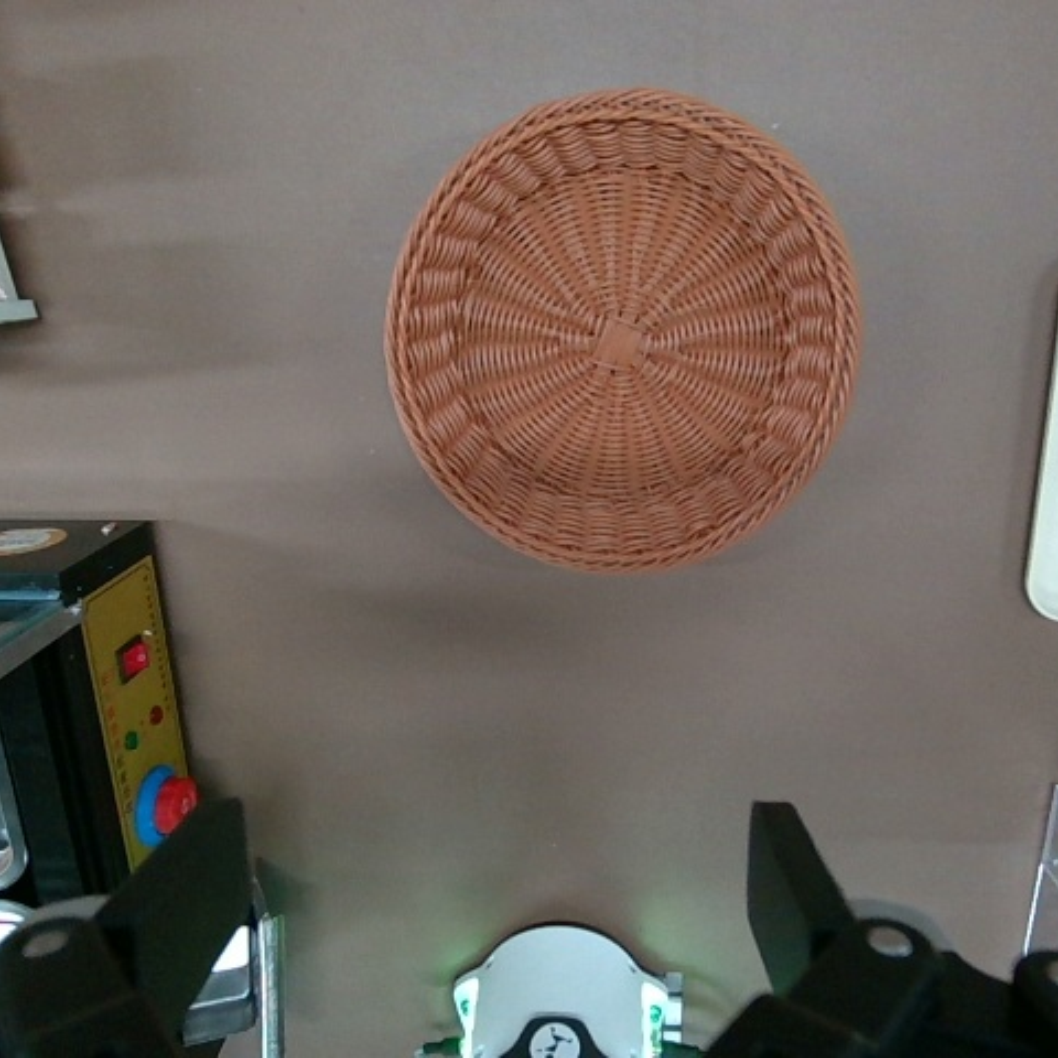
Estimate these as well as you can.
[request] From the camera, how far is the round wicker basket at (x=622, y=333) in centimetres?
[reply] roughly 56.8 cm
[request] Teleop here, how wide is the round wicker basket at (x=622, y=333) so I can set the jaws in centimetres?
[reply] roughly 29.0 cm
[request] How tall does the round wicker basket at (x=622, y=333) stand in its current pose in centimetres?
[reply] roughly 5.8 cm
